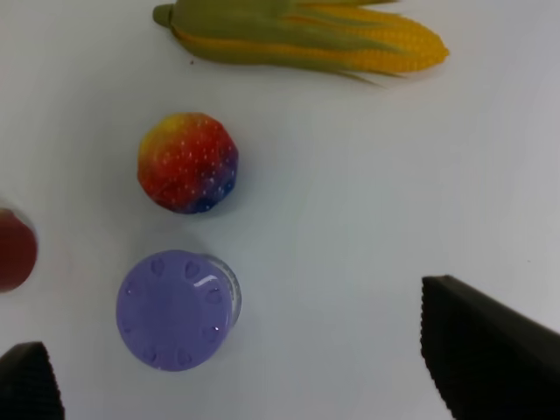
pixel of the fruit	(188,163)
